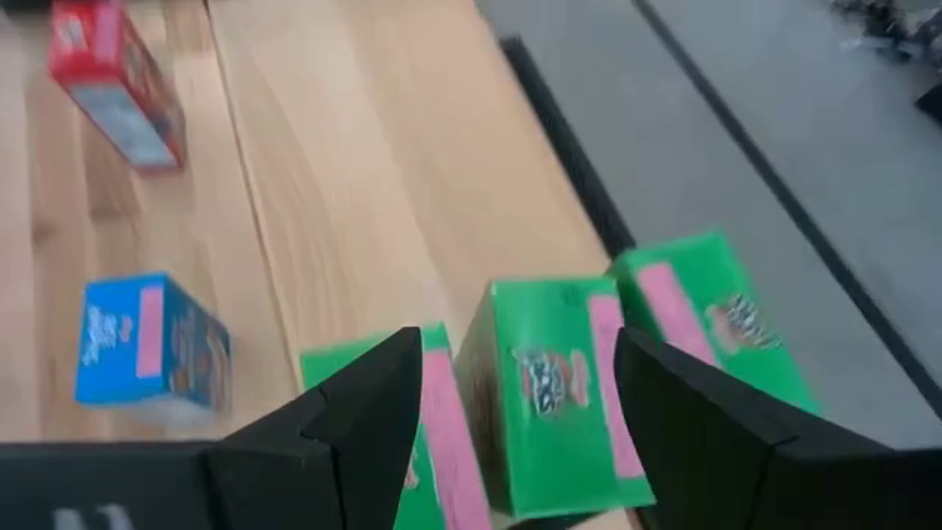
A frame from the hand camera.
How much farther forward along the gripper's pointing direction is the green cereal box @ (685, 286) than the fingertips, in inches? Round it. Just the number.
2
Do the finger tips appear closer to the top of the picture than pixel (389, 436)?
yes
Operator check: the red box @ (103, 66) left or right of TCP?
left
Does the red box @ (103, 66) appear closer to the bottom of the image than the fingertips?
no
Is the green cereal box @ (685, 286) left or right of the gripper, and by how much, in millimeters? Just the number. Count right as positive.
+59
